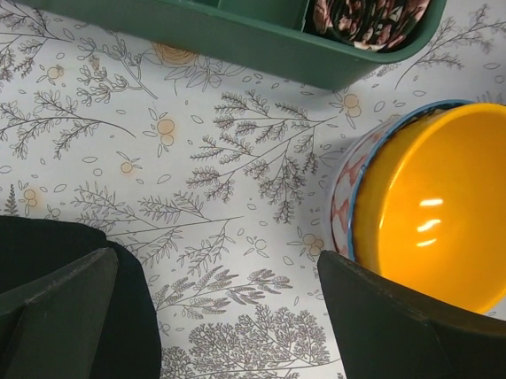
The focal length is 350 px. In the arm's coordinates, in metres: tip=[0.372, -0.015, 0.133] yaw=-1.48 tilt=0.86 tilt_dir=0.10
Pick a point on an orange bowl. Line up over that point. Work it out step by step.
Orange bowl: at (439, 212)
Spot straight below the gripper: (219, 237)
Offset right in the image ≈ 0.129 m
Offset up in the image ≈ 0.019 m
Image right, in the arm's axes = (cos(yaw), sin(yaw)) = (cos(-1.48), sin(-1.48)) = (0.091, -0.996)
Image up, in the arm's axes = (-sin(yaw), cos(yaw)) = (0.996, 0.091)
Move = offset right × image right + offset up × image up = 0.129 × (0.091, -0.996) + 0.019 × (0.996, 0.091) = (0.031, -0.127) m
Target = tip + move = (0.372, -0.015) + (0.031, -0.127) = (0.403, -0.142) m
Length of the move = √(0.031² + (-0.127)²) = 0.131 m
Lined up already (within 0.02 m)? 0.131 ≥ 0.02, so no
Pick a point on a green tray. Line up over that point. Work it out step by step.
Green tray: at (209, 35)
Spot straight below the gripper: (219, 237)
Offset right in the image ≈ -0.007 m
Offset up in the image ≈ 0.125 m
Image right, in the arm's axes = (cos(yaw), sin(yaw)) = (cos(-1.48), sin(-1.48)) = (0.091, -0.996)
Image up, in the arm's axes = (-sin(yaw), cos(yaw)) = (0.996, 0.091)
Move = offset right × image right + offset up × image up = -0.007 × (0.091, -0.996) + 0.125 × (0.996, 0.091) = (0.124, 0.018) m
Target = tip + move = (0.372, -0.015) + (0.124, 0.018) = (0.496, 0.003) m
Length of the move = √(0.124² + 0.018²) = 0.125 m
Lined up already (within 0.02 m)? 0.125 ≥ 0.02, so no
